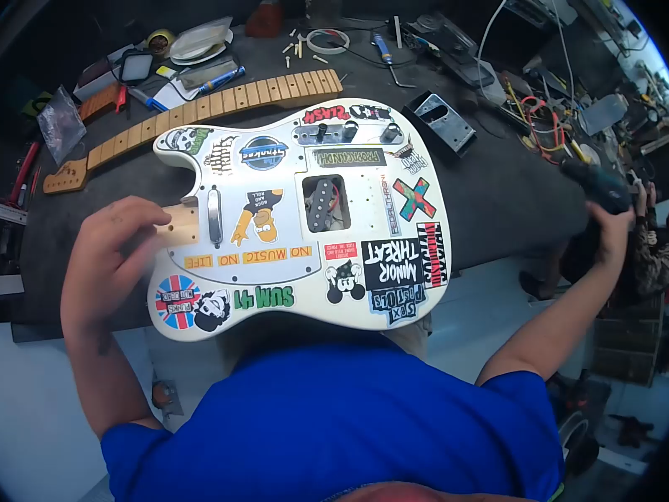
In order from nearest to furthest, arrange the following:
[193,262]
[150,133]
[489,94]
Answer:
[193,262] < [150,133] < [489,94]

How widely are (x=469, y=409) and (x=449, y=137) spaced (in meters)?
0.395

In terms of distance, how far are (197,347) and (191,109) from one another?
0.997m

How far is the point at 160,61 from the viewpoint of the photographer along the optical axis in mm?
334

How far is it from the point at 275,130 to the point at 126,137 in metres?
0.282

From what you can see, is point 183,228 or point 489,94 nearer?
point 183,228

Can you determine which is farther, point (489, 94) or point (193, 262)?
point (489, 94)

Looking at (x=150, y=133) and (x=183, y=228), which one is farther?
(x=150, y=133)

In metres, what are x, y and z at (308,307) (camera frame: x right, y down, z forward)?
(-0.028, 0.062, 0.278)

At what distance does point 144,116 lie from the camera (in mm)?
348

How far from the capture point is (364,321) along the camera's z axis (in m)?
0.289

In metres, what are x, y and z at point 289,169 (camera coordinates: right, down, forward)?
(-0.052, -0.098, 0.291)

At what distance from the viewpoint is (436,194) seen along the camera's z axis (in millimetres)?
333

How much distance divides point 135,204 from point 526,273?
1675 mm

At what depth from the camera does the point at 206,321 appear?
251mm

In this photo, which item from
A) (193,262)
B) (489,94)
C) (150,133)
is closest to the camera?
(193,262)

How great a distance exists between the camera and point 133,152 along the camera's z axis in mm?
306

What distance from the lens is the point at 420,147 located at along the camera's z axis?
0.339 meters

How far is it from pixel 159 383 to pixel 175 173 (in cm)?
116.9

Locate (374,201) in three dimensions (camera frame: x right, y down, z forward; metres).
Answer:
(0.050, -0.061, 0.311)

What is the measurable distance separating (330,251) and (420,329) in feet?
1.246

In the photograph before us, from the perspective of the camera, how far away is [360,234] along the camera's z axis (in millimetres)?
301

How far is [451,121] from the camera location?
36.5cm
